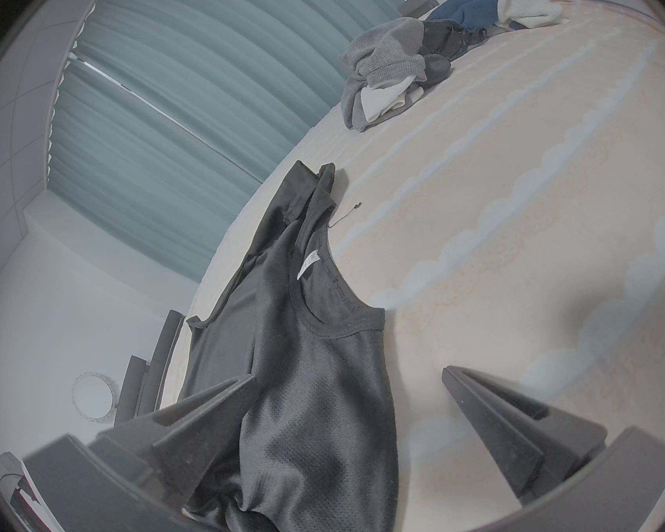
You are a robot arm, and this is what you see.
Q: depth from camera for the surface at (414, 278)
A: 10.9 cm
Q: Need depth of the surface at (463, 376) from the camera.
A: 6.2 cm
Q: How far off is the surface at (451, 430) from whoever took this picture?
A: 5.8 cm
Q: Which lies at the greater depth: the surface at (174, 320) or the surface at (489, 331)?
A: the surface at (174, 320)
